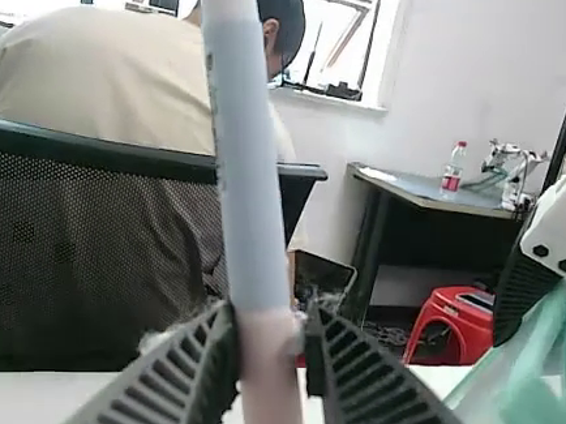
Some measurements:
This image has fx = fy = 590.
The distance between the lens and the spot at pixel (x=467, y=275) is 111 inches.
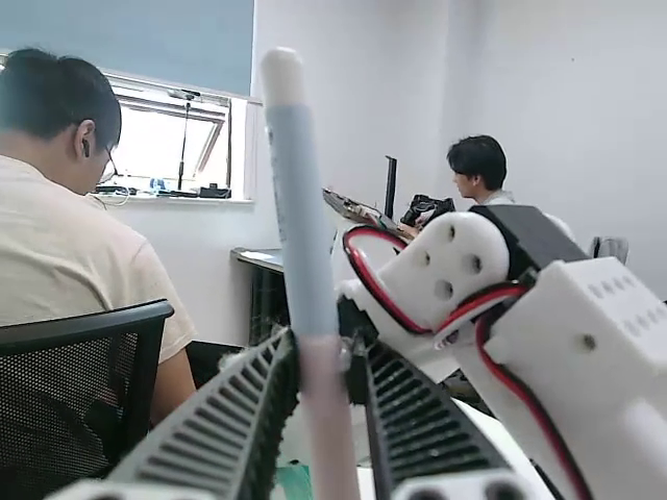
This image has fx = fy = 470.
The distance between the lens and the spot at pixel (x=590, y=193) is 100 inches.
